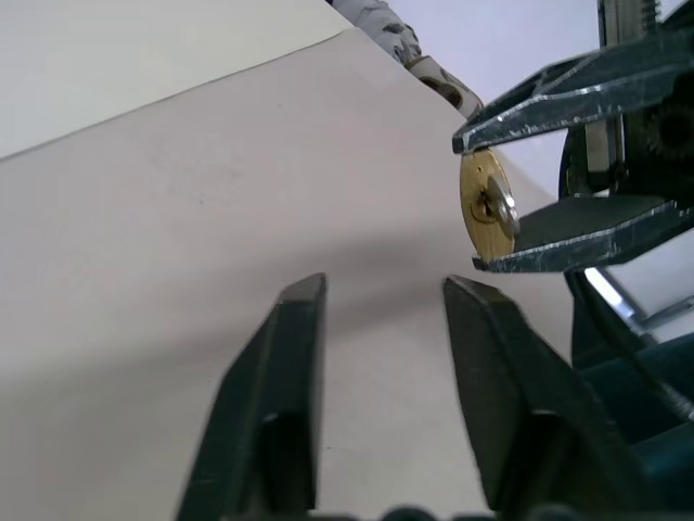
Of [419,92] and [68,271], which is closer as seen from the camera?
[68,271]

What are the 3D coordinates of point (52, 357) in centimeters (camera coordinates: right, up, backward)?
(-12.1, -4.0, -17.4)

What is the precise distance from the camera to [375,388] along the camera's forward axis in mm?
249

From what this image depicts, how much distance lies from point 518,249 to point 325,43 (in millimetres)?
474

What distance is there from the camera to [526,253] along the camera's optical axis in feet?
0.32

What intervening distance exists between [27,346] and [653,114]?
0.763ft

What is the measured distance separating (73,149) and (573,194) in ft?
0.83

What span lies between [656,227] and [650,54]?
42 millimetres

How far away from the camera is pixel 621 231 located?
0.11m

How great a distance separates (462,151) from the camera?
9.3 cm

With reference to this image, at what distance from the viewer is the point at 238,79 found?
0.36 meters

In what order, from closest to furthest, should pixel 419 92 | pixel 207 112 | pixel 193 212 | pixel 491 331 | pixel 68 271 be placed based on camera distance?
1. pixel 491 331
2. pixel 68 271
3. pixel 193 212
4. pixel 207 112
5. pixel 419 92

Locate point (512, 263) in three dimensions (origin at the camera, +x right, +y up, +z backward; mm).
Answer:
(38, 0, -97)

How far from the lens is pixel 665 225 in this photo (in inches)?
4.33

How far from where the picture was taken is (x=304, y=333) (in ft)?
0.25

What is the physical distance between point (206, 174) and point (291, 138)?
0.314 feet

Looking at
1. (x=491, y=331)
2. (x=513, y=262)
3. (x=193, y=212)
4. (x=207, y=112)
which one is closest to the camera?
(x=491, y=331)

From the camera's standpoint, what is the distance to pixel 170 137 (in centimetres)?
28.1

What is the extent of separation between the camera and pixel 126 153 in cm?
25.5

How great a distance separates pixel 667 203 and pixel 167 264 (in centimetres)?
21.5

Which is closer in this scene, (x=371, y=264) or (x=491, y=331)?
(x=491, y=331)

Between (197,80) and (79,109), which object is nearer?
(79,109)

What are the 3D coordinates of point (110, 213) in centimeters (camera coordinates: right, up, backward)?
(-12.6, 2.6, -22.7)
